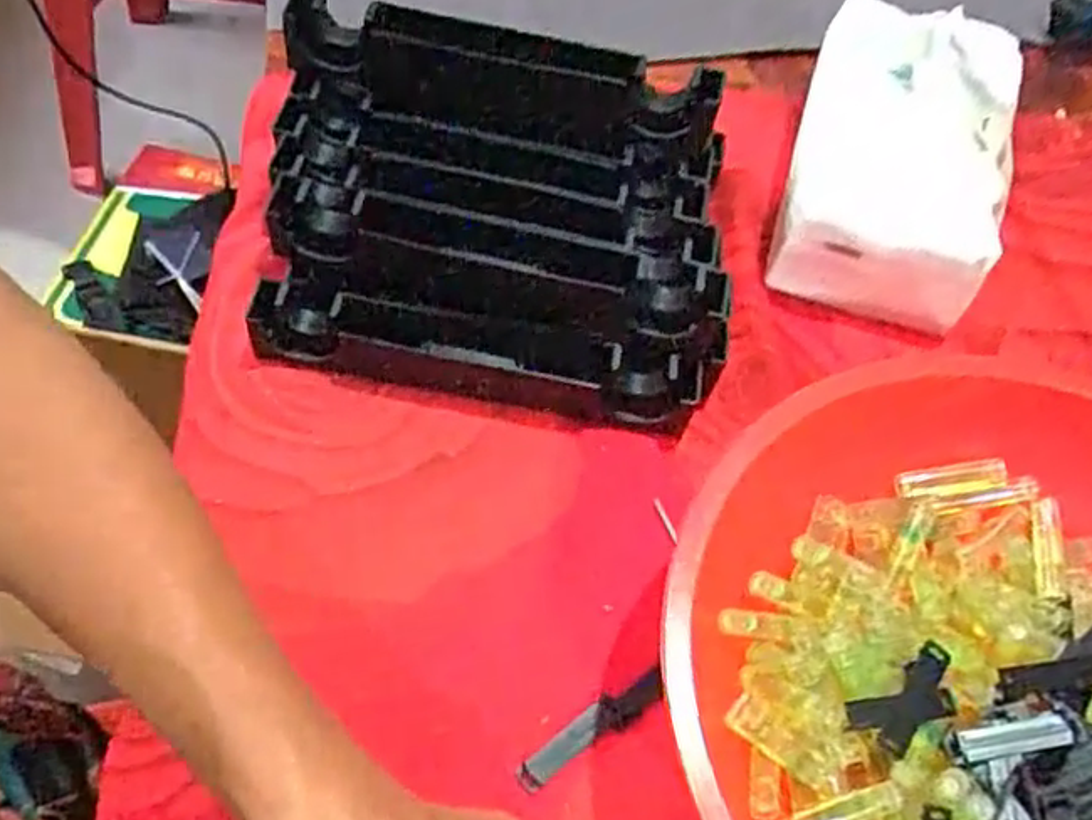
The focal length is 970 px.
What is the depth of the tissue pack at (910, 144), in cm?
47.8
